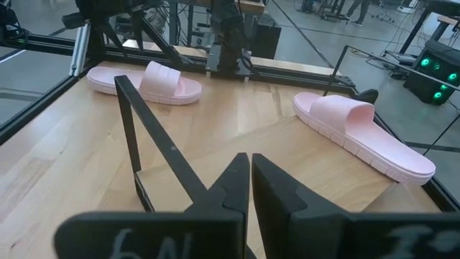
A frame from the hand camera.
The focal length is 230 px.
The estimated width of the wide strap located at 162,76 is 69 mm.
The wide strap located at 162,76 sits 480 mm from the camera.
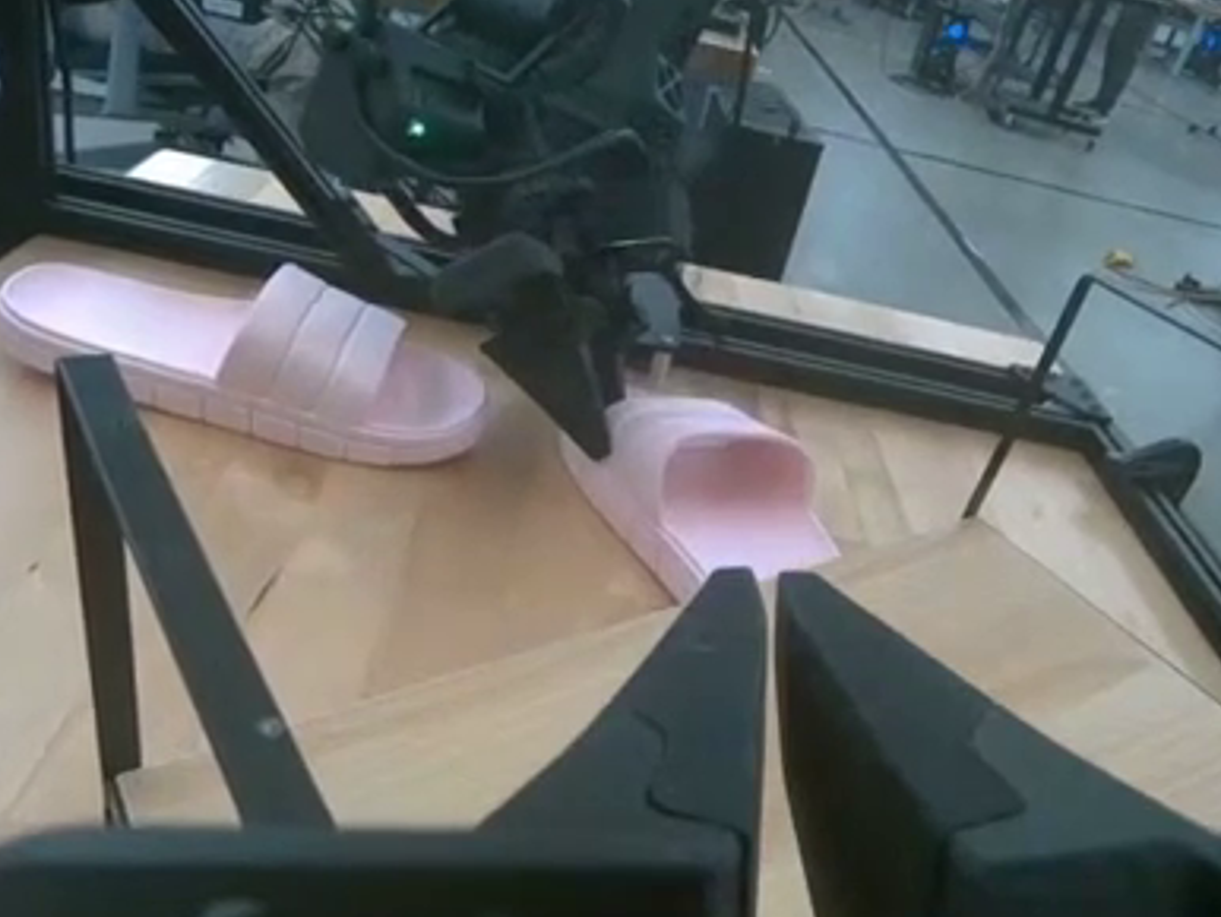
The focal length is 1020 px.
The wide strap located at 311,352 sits 487 mm from the camera.
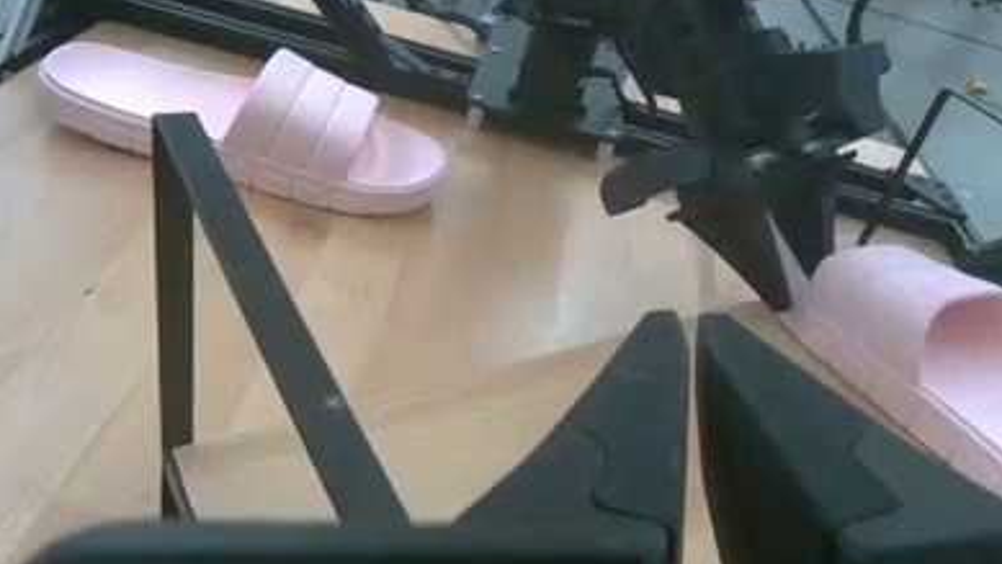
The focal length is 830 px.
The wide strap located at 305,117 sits 484 mm from the camera.
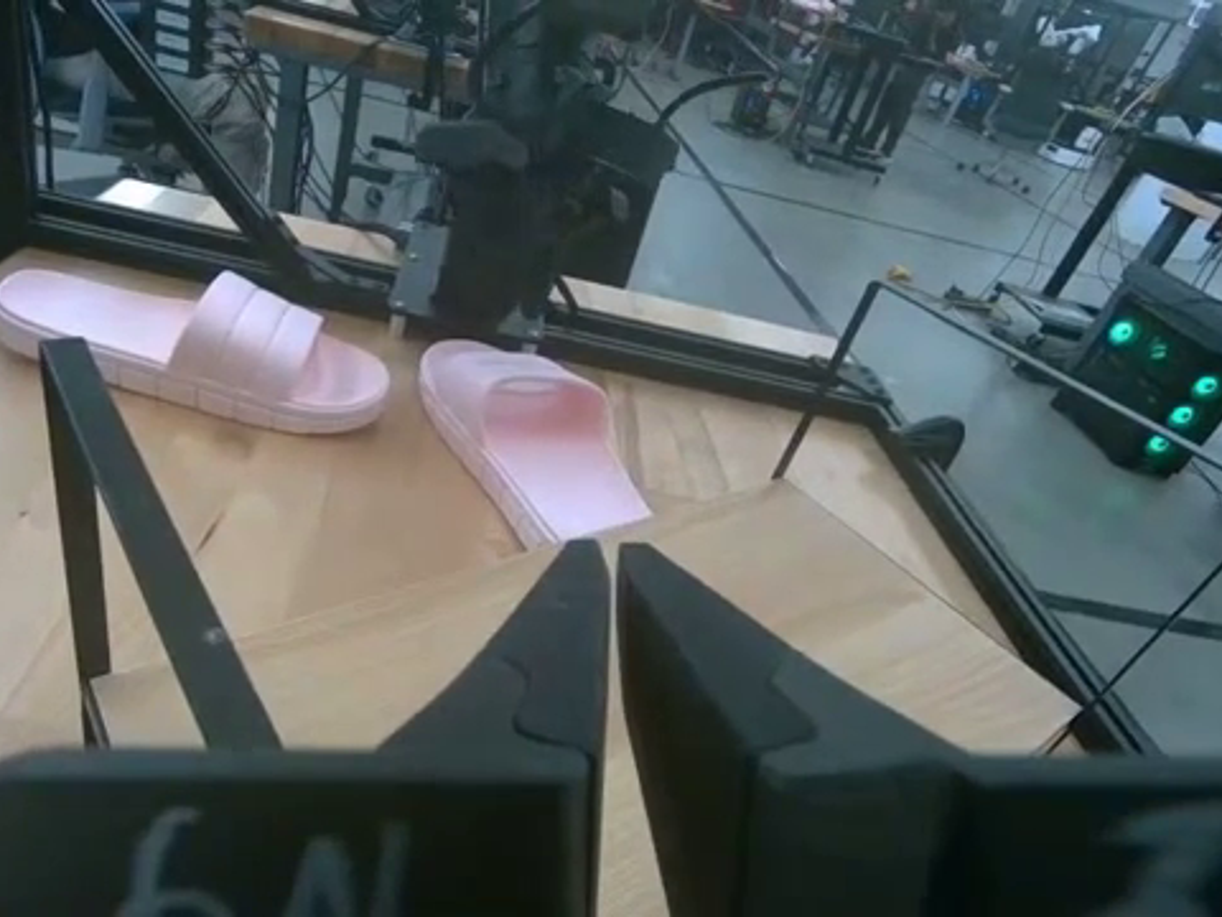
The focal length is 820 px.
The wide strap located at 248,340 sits 484 mm from the camera.
